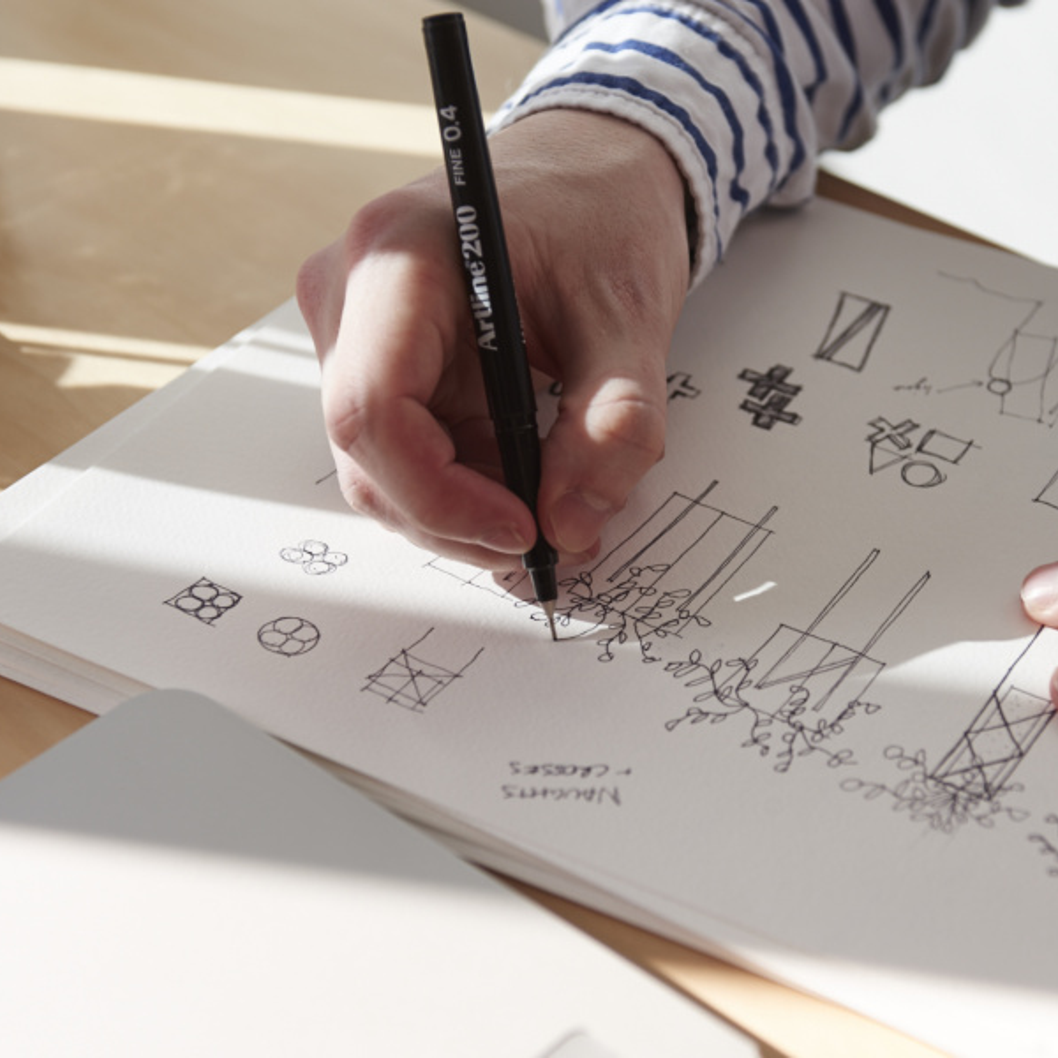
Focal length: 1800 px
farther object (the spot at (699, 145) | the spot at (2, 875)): The spot at (699, 145)
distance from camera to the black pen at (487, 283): 37.9 cm
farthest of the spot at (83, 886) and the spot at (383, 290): The spot at (383, 290)
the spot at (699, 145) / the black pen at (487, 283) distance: 9.5 cm
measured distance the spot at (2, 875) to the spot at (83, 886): 1.6 cm
